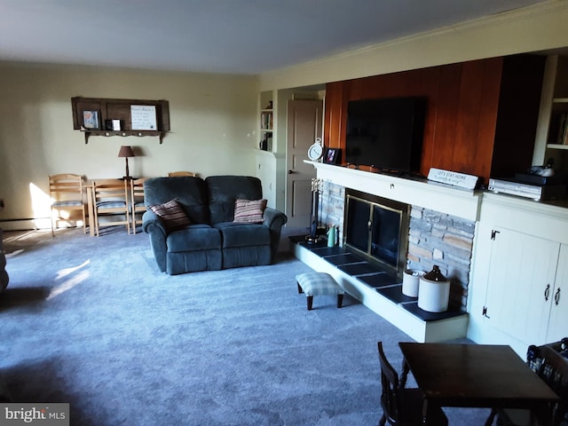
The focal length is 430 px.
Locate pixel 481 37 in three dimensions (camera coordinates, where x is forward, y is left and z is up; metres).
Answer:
(2.87, -1.33, 1.18)

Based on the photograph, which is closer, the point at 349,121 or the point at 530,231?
the point at 530,231

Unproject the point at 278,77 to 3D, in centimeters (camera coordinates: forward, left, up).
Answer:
(612, 8, 194)

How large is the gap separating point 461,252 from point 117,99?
17.3ft

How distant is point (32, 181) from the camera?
6.18 meters

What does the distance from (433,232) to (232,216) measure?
2.49 meters

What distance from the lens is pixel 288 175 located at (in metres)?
6.43

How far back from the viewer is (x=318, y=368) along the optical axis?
2.87 meters

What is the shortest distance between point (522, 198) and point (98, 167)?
5.67 meters

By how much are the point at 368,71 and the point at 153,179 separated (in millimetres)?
2729

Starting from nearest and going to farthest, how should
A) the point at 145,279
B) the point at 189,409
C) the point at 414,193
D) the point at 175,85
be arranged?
1. the point at 189,409
2. the point at 414,193
3. the point at 145,279
4. the point at 175,85

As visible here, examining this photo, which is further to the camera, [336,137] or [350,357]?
[336,137]

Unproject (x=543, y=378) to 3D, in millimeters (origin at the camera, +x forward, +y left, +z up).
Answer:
(2084, -1267, -808)

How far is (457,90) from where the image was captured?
3240 mm

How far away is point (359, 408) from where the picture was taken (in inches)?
97.4

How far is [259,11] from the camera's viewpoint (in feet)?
8.95

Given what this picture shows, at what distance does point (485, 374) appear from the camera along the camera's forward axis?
1.86 metres

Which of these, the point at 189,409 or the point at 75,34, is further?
the point at 75,34

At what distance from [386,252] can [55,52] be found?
4197 millimetres

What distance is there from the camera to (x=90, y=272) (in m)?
4.59

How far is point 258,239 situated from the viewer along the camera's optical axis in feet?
15.6

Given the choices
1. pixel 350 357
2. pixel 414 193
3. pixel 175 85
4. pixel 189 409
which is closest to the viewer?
pixel 189 409

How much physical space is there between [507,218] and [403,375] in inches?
56.4
